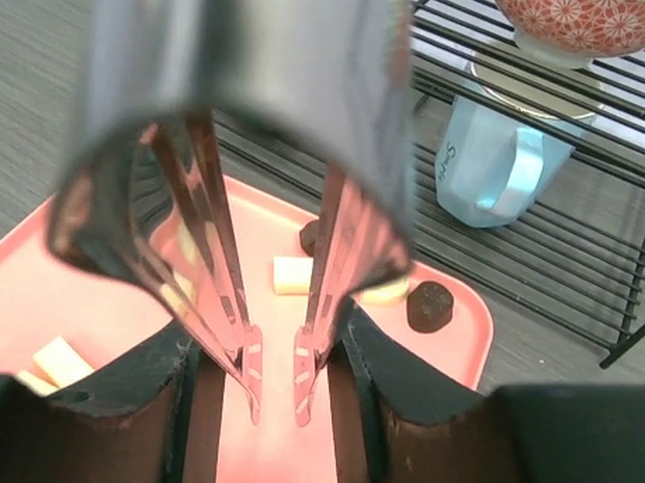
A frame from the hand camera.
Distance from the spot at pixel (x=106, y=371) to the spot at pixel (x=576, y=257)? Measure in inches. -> approximately 15.4 in
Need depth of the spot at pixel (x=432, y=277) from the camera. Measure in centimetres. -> approximately 37.9 cm
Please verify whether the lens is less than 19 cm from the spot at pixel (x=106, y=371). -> yep
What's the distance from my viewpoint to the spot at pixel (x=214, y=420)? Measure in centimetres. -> approximately 11.3 cm
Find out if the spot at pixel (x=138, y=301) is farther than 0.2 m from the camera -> yep
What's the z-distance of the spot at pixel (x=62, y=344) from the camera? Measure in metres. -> approximately 0.301 m
